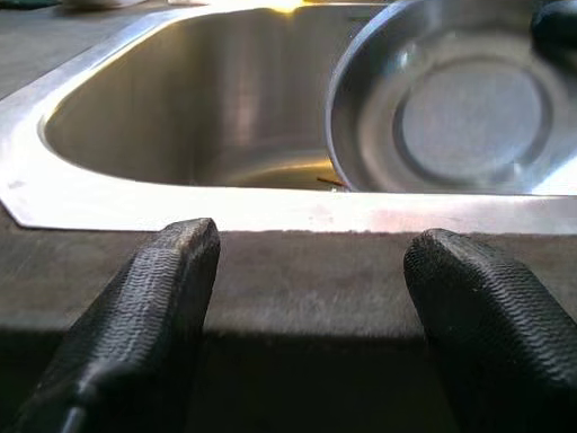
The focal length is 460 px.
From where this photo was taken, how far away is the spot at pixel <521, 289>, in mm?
69 mm from the camera.
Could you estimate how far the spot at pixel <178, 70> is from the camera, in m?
The camera is 0.447 m from the spot at pixel <178, 70>.
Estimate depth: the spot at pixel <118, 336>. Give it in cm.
Maybe 6.0 cm.
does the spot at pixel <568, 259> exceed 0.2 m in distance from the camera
no
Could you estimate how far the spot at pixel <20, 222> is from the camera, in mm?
The spot at pixel <20, 222> sits about 130 mm away.
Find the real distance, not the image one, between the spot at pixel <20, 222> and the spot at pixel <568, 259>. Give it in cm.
It's about 14.7 cm.
